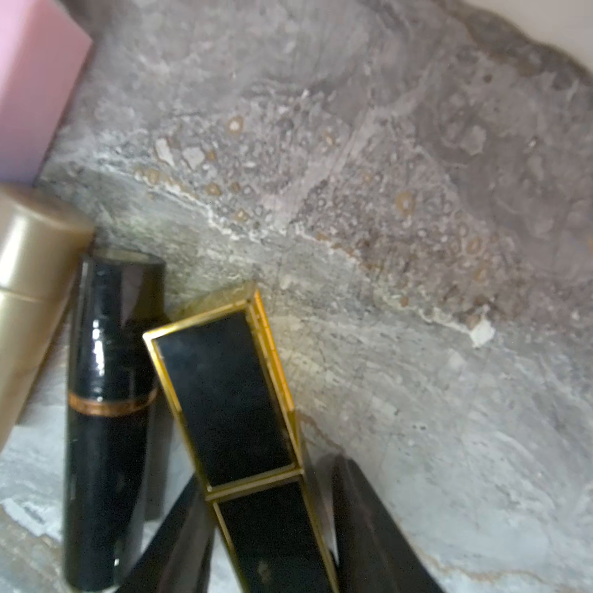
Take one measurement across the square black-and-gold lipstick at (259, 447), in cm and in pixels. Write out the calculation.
Physical size ~ 2.5 cm
Opposite edges: (195, 467), (300, 435)
Size in pixels = sqrt((300 - 195)**2 + (467 - 435)**2) = 110 px
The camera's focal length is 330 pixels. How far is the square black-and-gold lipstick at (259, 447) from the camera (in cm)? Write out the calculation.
Distance = focal length * physical size / size in pixels = 330 * 2.5 / 110 = 7.5 cm
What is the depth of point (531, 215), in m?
0.084
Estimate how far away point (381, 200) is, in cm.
8.4
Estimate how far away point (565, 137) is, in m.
0.081
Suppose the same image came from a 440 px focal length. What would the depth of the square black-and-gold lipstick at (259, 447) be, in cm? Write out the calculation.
Distance = focal length * physical size / size in pixels = 440 * 2.5 / 110 = 10.0 cm
